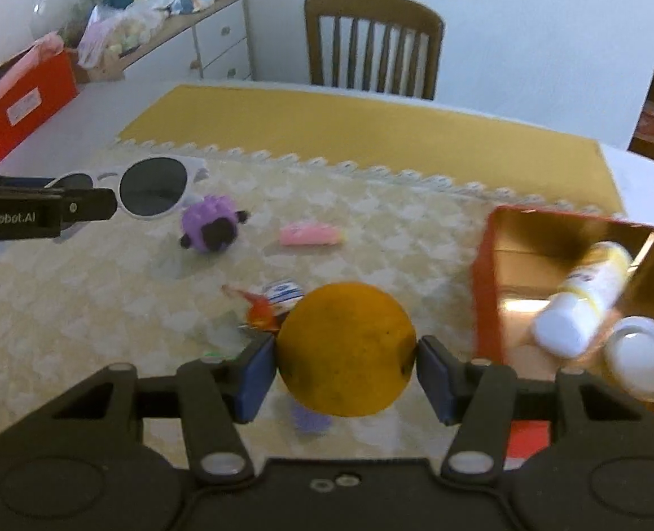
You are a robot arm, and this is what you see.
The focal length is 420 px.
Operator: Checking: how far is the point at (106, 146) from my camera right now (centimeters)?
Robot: Approx. 52 cm.
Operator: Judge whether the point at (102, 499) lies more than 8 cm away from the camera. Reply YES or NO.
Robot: NO.
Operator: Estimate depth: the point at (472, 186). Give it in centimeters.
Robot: Approx. 42 cm.
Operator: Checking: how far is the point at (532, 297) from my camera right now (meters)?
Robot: Approx. 0.32 m.
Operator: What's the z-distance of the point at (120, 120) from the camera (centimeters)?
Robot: Approx. 57 cm.
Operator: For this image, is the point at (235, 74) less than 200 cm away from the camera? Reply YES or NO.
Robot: YES.
